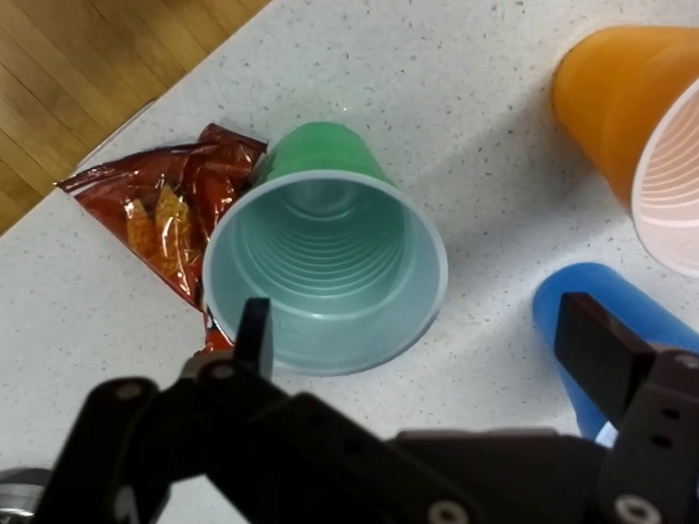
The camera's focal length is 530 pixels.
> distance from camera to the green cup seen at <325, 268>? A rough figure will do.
257 mm.
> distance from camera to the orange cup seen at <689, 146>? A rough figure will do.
264 mm.
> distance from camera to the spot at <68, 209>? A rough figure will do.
299 mm.
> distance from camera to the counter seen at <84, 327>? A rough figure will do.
341 mm.
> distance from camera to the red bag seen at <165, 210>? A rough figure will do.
252 mm.
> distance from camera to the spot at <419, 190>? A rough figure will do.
305 mm.
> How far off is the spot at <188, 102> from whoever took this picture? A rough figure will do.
272 mm.
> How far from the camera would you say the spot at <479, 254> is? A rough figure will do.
328 mm.
